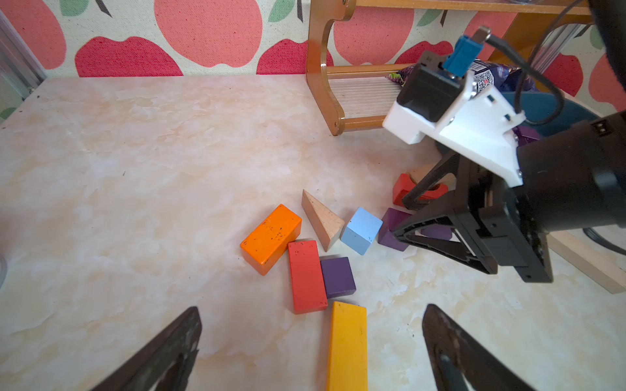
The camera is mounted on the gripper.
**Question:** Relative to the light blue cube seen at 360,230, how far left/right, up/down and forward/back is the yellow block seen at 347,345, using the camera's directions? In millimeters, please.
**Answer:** Left by 22 mm / down by 77 mm / back by 48 mm

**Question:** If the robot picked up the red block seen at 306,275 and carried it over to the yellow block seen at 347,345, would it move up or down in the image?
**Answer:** Down

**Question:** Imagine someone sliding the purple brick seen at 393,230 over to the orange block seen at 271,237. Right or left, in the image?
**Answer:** Left

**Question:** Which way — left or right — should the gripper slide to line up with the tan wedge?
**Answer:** Right

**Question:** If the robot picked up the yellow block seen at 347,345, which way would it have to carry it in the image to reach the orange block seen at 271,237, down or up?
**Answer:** Up

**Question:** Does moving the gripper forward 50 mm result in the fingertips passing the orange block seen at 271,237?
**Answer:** Nope

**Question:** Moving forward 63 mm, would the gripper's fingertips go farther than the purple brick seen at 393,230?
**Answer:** Nope

